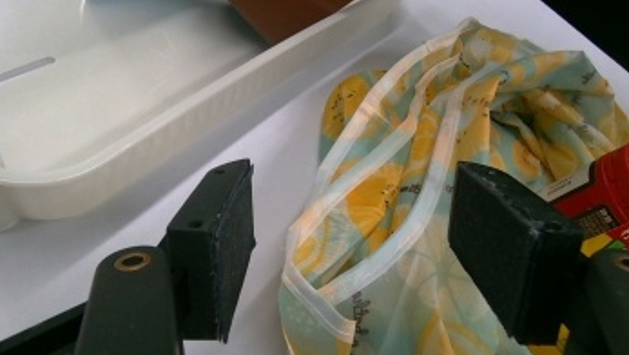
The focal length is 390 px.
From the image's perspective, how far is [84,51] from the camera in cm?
18.2

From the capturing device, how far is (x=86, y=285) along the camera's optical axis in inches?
5.36

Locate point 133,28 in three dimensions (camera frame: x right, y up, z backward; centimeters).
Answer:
(-9.3, 7.7, -20.0)

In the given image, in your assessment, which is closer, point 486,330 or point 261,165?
point 486,330

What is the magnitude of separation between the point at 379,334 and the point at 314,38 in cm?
15.4

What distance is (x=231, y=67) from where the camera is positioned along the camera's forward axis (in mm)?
214

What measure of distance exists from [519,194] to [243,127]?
0.471 ft

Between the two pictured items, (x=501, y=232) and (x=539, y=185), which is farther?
(x=539, y=185)

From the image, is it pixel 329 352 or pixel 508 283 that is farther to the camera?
pixel 329 352

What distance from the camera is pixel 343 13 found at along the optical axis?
0.729 feet

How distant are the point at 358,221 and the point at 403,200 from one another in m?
0.021

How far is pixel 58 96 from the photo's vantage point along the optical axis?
165mm

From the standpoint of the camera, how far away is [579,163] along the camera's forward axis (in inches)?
10.76

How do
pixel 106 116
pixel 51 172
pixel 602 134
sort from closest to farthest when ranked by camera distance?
pixel 51 172, pixel 106 116, pixel 602 134

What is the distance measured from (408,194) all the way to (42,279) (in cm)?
13.4

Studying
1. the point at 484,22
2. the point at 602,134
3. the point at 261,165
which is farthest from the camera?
the point at 484,22

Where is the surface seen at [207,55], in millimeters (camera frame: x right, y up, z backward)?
(-58, 66, -212)

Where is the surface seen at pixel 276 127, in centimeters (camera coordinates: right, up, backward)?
(-2.0, 2.6, -20.8)

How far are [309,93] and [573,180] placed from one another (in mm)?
157

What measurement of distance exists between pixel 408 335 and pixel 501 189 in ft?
0.187

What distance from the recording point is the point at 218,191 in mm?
86

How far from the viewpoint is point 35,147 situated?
15.1 centimetres

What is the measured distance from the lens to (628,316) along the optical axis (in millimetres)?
55
